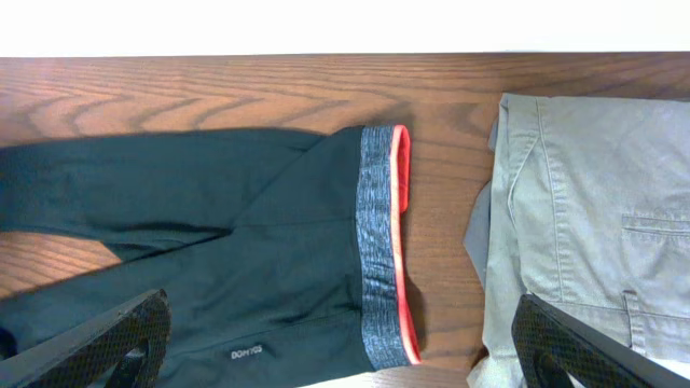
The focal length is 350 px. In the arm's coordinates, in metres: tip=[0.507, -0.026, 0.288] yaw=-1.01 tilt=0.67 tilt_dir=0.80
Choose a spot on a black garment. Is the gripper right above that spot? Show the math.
Black garment: at (233, 213)
Where the gripper would land: (392, 284)
Error right in the picture ≈ -0.193 m
Error up in the picture ≈ 0.080 m
Picture right, in the arm's axes = (cos(yaw), sin(yaw)) = (cos(-1.01), sin(-1.01)) = (0.532, -0.847)
Picture up, in the arm's axes = (-sin(yaw), cos(yaw)) = (0.847, 0.532)
Move = error right × picture right + error up × picture up = -0.193 × (0.532, -0.847) + 0.080 × (0.847, 0.532) = (-0.035, 0.206) m
Goal = tip + move = (0.507, -0.026) + (-0.035, 0.206) = (0.472, 0.180) m
Length of the move = √((-0.035)² + 0.206²) = 0.209 m
Lined up (within 0.02 m)? 0.209 ≥ 0.02, so no
